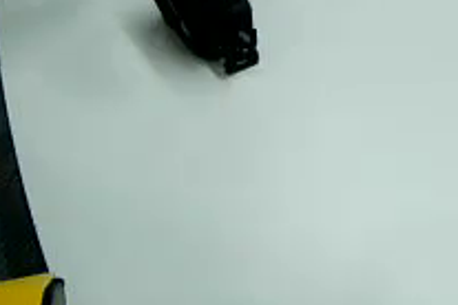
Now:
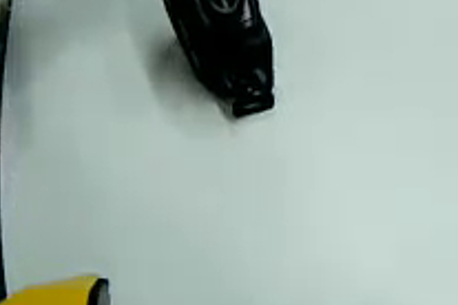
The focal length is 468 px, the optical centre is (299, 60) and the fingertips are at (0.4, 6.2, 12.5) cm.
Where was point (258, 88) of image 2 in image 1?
[244, 47]
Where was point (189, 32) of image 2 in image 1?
[176, 5]
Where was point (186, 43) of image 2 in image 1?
[175, 15]
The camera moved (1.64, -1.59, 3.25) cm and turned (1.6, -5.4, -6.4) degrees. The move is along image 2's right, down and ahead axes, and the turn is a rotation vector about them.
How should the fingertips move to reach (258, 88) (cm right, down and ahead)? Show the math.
In image 1: (244, 47)
Lens distortion: small
Without the rotation = (244, 47) rotated by (-1.6, 5.4, 6.4) degrees = (289, 57)
Disparity in x = 289 - 258 = 31 px
Pixels from centre = 289 - 299 = -10 px
Depth = (focal length * move right - pixels from centre * move ahead) / disparity = (468 * 1.64 - (-10) * 3.25) / 31 = (767.52 - (-32.5)) / 31 = 800.02 / 31 = 25.8 cm
Right of the camera = (x - centre x) * depth / focal length = (258 - 299) * 25.8 / 468 = -2.3 cm
Down from the camera = (y - centre y) * depth / focal length = (88 - 60) * 25.8 / 468 = 1.5 cm
Offset = (right, down, depth) - fingertips = (-2.3, 1.5, 25.8) - (0.4, 6.2, 12.5) = (-2.7, -4.7, 13.3) cm
Between the fingers? no
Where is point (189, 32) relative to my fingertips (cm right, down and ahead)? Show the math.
In image 1: (176, 5)
Lens distortion: small
Without the rotation = (176, 5) rotated by (-1.6, 5.4, 6.4) degrees = (228, 8)
Disparity in x = 228 - 189 = 39 px
Pixels from centre = 228 - 299 = -71 px
Depth = (focal length * move right - pixels from centre * move ahead) / disparity = (468 * 1.64 - (-71) * 3.25) / 39 = (767.52 - (-230.75)) / 39 = 998.27 / 39 = 25.6 cm
Right of the camera: about -6.2 cm
Down from the camera: about -1.6 cm
Offset = (right, down, depth) - fingertips = (-6.2, -1.6, 25.6) - (0.4, 6.2, 12.5) = (-6.6, -7.8, 13.1) cm
Between the fingers? no
